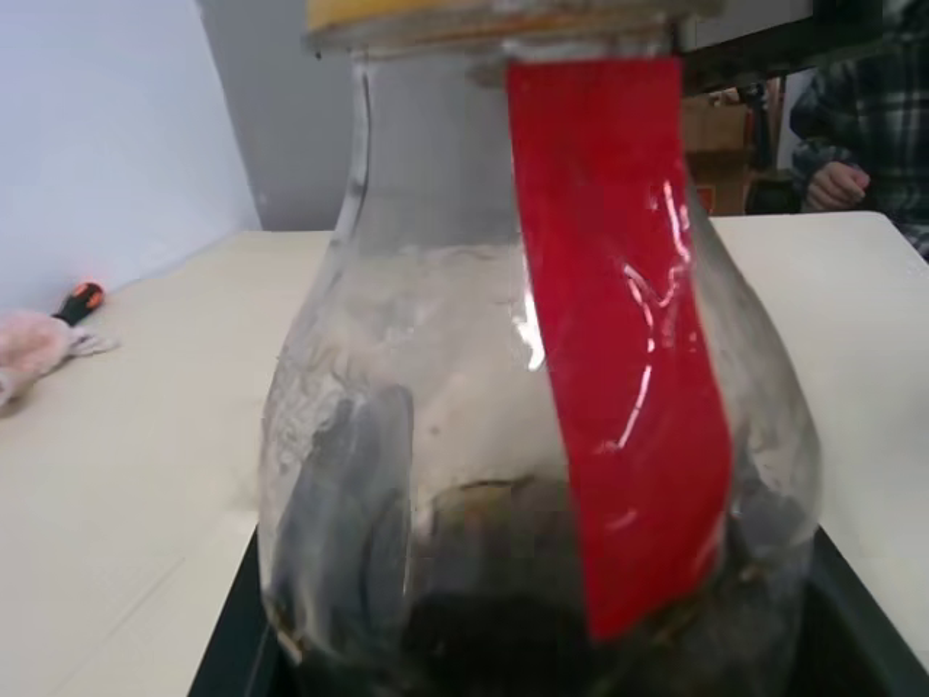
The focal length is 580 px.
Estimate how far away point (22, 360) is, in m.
0.458
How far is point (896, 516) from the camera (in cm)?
23.8
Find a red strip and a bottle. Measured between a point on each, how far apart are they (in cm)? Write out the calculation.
Red strip: at (598, 160), depth ≈ 6.6 cm
Bottle: at (491, 385), depth ≈ 6.7 cm
Difference in the image plane ≈ 2.9 cm
Depth difference = 6.7 - 6.6 = 0.1 cm
Total distance = √(difference in the image plane² + depth difference²) = √(2.9² + 0.1²) = 2.9 cm
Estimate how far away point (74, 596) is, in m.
0.262
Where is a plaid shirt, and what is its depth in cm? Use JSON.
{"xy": [860, 115], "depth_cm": 92.0}
